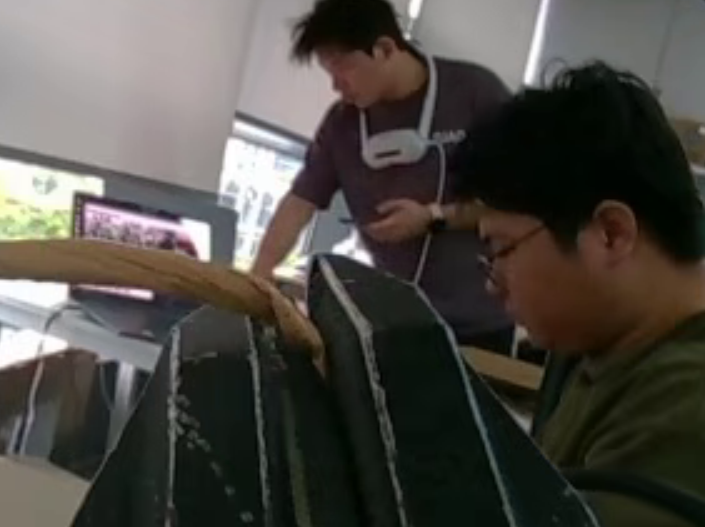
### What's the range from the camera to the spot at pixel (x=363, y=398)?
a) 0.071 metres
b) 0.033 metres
a) 0.071 metres

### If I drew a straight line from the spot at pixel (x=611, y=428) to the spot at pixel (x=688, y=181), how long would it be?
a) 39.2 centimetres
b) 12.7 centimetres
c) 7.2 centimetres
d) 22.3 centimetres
d) 22.3 centimetres

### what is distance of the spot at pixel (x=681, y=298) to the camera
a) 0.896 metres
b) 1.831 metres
a) 0.896 metres

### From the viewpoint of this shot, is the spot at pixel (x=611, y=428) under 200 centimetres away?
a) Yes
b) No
a) Yes

